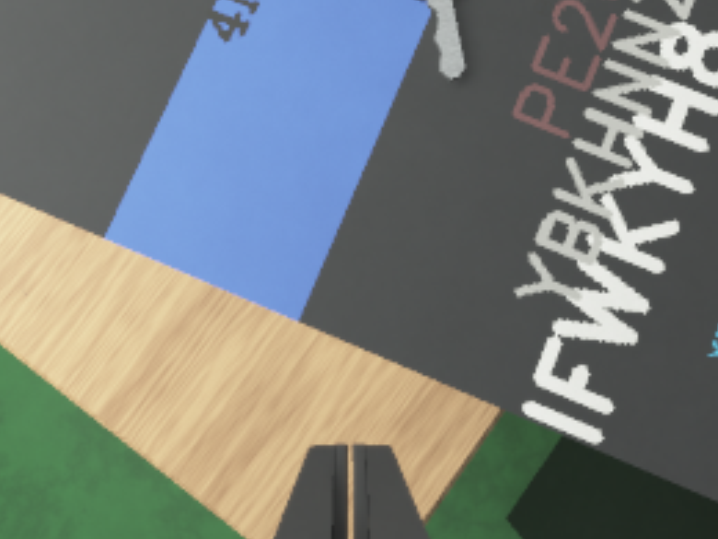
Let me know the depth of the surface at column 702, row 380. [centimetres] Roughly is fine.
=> 21 centimetres
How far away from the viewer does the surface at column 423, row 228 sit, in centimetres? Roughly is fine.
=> 21 centimetres
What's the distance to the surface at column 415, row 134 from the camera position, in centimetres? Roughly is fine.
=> 22 centimetres
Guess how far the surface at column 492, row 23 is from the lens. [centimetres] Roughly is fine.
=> 22 centimetres
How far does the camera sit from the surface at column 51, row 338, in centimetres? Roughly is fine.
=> 21 centimetres
